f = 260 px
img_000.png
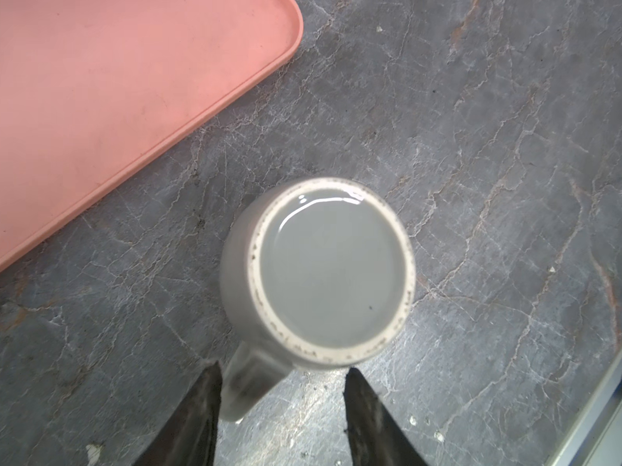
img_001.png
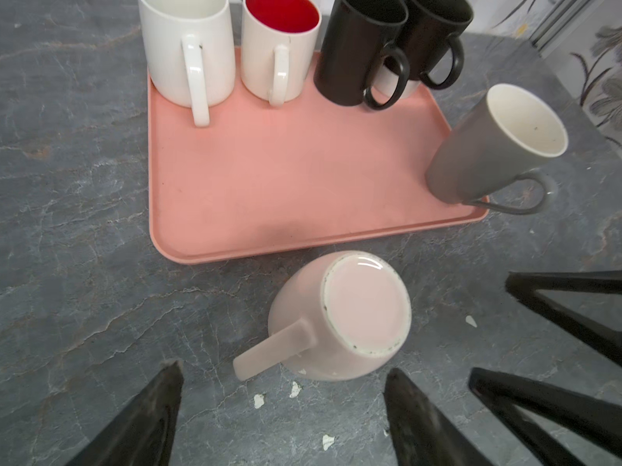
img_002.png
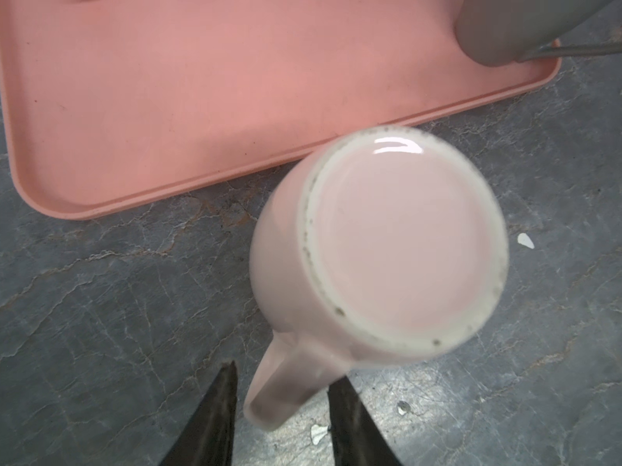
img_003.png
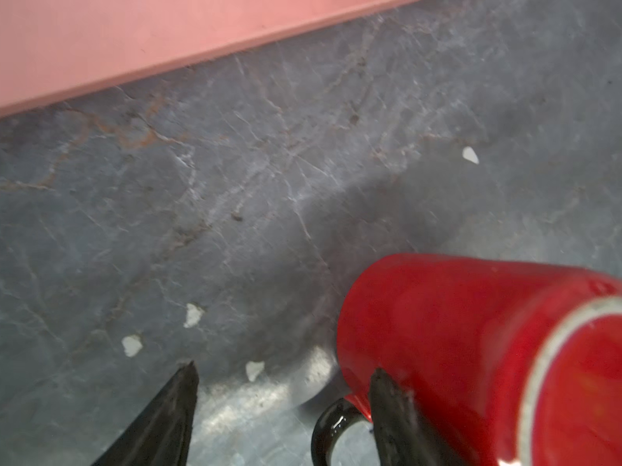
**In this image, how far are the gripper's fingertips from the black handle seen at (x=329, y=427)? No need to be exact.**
6 centimetres

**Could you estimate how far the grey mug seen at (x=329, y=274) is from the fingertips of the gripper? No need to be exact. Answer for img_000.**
4 centimetres

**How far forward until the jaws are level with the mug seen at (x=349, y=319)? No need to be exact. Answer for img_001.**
4 centimetres

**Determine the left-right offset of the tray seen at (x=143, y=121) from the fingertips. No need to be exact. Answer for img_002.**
left 9 centimetres

